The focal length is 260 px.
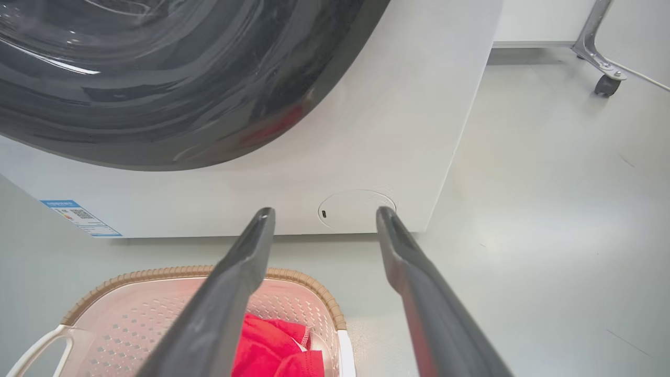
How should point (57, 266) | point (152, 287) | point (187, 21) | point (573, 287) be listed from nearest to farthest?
1. point (187, 21)
2. point (152, 287)
3. point (573, 287)
4. point (57, 266)

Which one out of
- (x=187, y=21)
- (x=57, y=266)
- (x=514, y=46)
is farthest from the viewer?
(x=514, y=46)

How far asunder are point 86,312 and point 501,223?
61.8 centimetres

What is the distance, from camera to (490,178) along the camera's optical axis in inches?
21.50

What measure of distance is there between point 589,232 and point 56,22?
727 mm

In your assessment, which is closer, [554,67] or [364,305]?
[364,305]

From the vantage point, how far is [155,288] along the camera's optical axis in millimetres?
290

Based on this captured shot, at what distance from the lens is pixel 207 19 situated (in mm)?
167

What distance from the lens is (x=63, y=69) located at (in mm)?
173

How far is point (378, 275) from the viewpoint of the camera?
425 millimetres

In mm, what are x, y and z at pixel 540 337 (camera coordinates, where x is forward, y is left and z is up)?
(350, -288, -181)

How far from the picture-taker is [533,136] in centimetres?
62.5

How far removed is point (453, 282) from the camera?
41.1 centimetres

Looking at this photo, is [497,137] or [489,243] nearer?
[489,243]

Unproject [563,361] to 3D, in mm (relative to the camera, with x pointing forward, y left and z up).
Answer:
(329, -305, -204)

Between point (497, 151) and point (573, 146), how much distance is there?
0.602ft

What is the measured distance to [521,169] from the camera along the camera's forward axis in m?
0.558

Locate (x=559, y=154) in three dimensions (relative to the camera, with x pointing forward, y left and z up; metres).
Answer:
(0.578, -0.516, 0.123)

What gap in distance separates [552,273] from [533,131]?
40.8 cm

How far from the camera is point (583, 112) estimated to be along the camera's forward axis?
674 millimetres

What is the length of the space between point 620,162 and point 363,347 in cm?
69.5

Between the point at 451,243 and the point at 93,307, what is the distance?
50.6 centimetres
